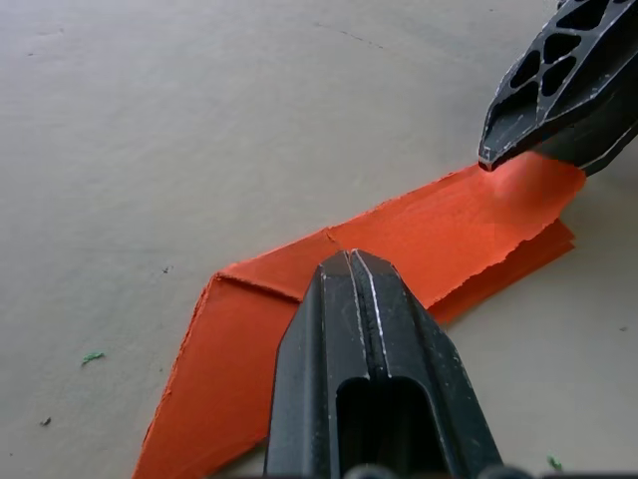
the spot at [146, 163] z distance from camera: 12 centimetres
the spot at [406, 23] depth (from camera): 18 centimetres
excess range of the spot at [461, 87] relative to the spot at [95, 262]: 6 centimetres
